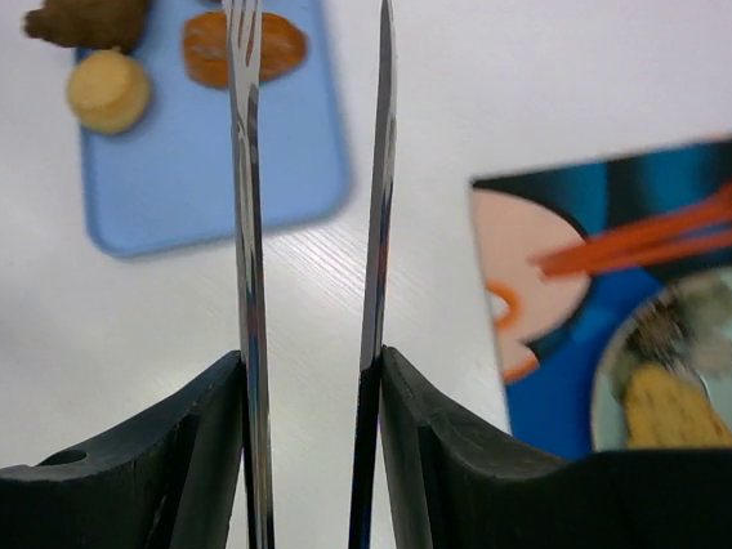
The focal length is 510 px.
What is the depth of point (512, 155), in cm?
36.9
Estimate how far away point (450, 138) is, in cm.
38.0
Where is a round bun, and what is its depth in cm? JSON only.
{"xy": [110, 84], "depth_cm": 39.7}
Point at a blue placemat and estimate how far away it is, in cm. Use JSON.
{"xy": [157, 178], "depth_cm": 42.0}
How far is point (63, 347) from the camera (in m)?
0.417
